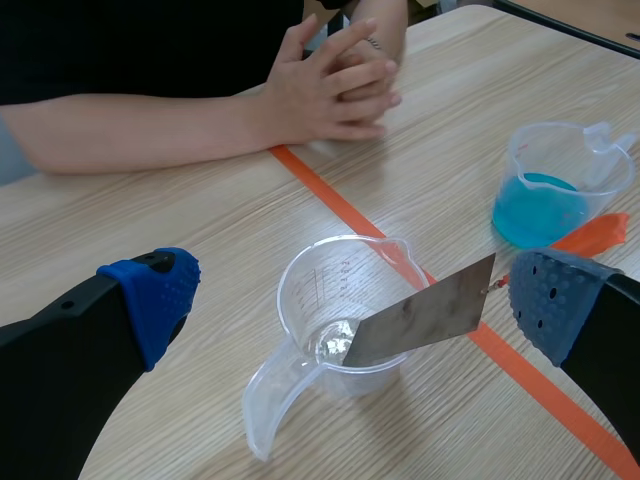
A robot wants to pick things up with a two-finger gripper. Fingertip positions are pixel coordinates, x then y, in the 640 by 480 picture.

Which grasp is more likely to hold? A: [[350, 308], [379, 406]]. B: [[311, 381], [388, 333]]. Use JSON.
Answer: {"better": "A", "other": "too_narrow"}

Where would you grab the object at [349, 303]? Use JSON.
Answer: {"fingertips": [[338, 316], [365, 402]]}

